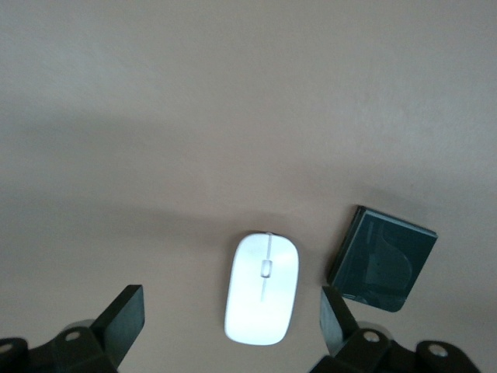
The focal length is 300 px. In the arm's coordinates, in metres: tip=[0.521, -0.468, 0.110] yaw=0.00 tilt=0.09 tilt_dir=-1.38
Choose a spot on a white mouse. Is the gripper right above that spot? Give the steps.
White mouse: at (263, 289)
Going straight down, the gripper lands at: (236, 244)
Error right in the image: about 0.021 m
Error up in the image: about -0.038 m
Image right, in the arm's axes = (cos(yaw), sin(yaw)) = (cos(0.00), sin(0.00)) = (1.000, 0.000)
Image up, in the arm's axes = (-sin(yaw), cos(yaw)) = (0.000, 1.000)
Move = error right * image right + error up * image up = 0.021 * (1.000, 0.000) + (-0.038) * (0.000, 1.000) = (0.021, -0.038) m
New position = tip + move = (0.521, -0.468) + (0.021, -0.038) = (0.542, -0.506) m
Distance to move = sqrt(0.021^2 + (-0.038)^2) = 0.043 m
Lined up (within 0.02 m)? 0.043 >= 0.02, so no
